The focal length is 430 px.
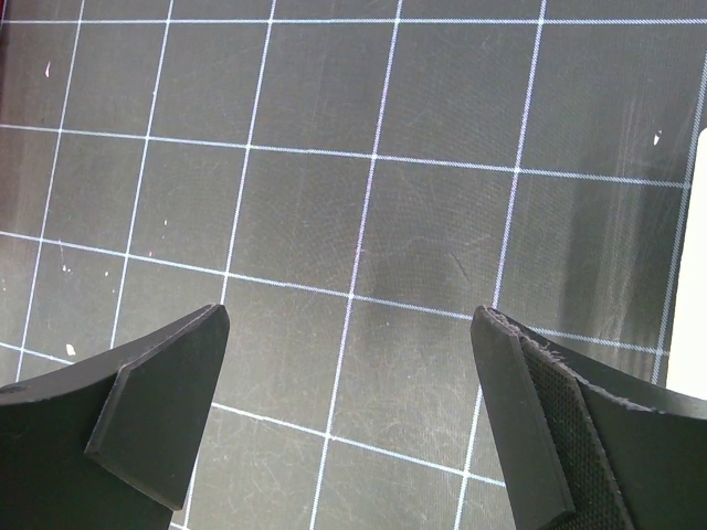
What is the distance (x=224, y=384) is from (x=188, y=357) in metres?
0.261

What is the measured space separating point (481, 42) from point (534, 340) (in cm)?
27.6

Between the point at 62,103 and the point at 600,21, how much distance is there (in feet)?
1.544

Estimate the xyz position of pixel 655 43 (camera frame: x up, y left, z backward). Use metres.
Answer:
(0.146, -0.199, -0.283)

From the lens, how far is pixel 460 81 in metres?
0.316

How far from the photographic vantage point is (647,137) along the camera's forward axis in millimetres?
281

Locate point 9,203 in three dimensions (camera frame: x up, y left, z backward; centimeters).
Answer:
(6.1, 34.7, -43.0)

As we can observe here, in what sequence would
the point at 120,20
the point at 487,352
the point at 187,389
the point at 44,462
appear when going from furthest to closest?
the point at 120,20
the point at 487,352
the point at 187,389
the point at 44,462

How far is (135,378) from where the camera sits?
0.087 m

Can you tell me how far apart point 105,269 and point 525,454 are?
0.398m

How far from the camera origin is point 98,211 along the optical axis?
0.399 metres

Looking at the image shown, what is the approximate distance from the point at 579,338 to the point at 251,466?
266mm

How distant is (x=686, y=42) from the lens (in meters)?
0.278

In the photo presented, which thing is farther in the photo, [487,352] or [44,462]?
[487,352]

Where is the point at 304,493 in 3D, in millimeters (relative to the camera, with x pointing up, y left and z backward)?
(-177, 39, -332)

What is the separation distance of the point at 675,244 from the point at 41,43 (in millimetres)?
581

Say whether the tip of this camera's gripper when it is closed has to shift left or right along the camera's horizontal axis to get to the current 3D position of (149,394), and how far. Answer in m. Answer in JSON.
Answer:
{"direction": "left", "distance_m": 0.042}

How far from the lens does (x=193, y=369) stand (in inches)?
4.64

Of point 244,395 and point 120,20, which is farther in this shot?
point 120,20

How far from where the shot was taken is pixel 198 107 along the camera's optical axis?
0.376 meters

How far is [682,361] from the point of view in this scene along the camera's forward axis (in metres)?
0.259

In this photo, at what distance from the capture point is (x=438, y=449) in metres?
0.307

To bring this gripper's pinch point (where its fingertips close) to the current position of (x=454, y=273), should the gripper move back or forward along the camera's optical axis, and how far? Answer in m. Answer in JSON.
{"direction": "forward", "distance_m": 0.161}

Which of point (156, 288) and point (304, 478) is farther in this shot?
point (156, 288)

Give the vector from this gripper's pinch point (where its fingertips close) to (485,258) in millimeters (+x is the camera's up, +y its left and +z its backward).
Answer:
(22, -95, -156)

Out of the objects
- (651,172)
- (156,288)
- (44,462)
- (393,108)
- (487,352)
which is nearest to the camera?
(44,462)

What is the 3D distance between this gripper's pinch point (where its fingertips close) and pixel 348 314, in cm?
18.2
